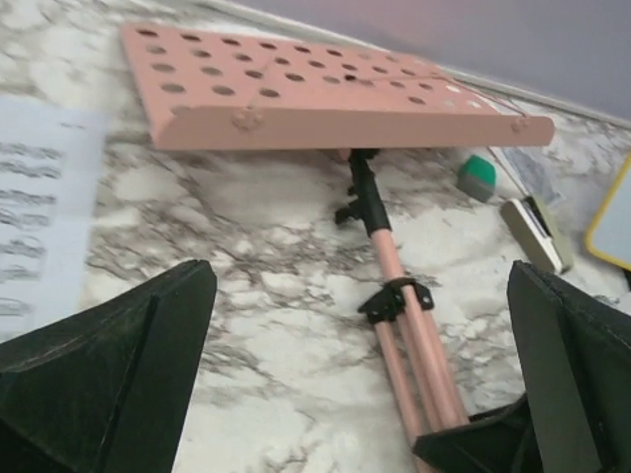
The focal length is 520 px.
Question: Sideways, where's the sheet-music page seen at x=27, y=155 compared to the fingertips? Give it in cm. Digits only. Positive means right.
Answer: -28.3

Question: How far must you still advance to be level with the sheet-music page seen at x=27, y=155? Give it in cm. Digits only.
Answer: 22.0

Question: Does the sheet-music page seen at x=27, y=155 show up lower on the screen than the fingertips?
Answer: no

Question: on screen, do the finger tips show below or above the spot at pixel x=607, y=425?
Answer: above

